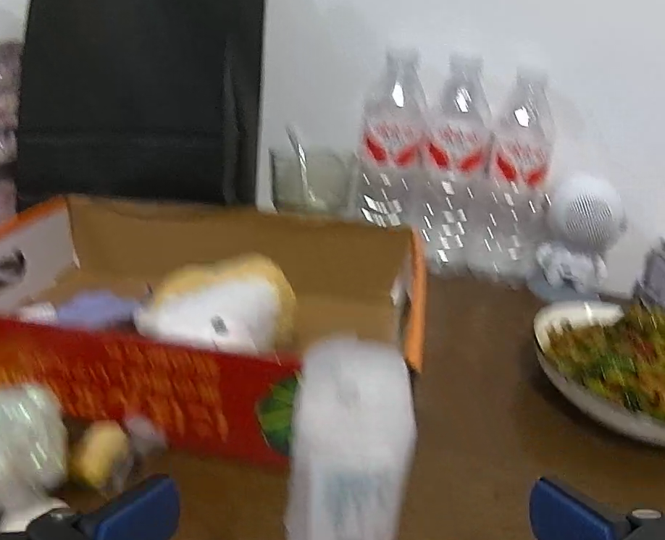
<question>Which of the two, point <189, 312> or point <92, 108>, is further from the camera?</question>
<answer>point <92, 108></answer>
<question>Which of the two, point <650, 125> or point <503, 373>, is further from the camera?</question>
<answer>point <650, 125></answer>
<question>Which of the two, point <34, 237> or point <380, 129>, is further from the camera?</question>
<answer>point <380, 129></answer>
<question>Need depth of point <240, 3> from the camera. Answer in meters.</question>
<answer>0.447 meters</answer>
